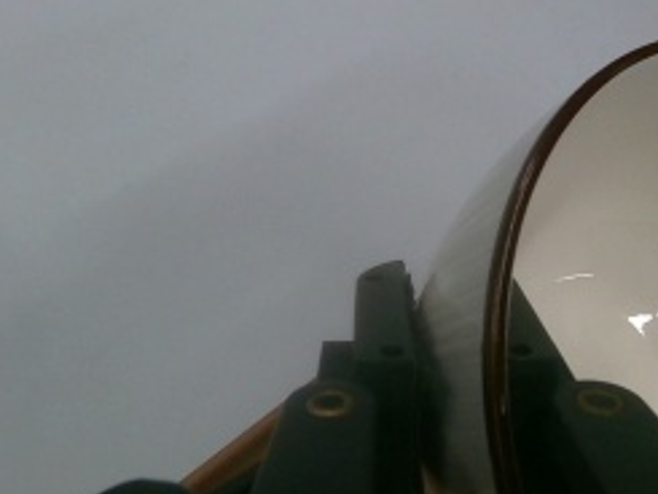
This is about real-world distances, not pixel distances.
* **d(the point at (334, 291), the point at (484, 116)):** 10.1 cm
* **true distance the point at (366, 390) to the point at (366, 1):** 20.3 cm
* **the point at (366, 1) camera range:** 23.6 cm
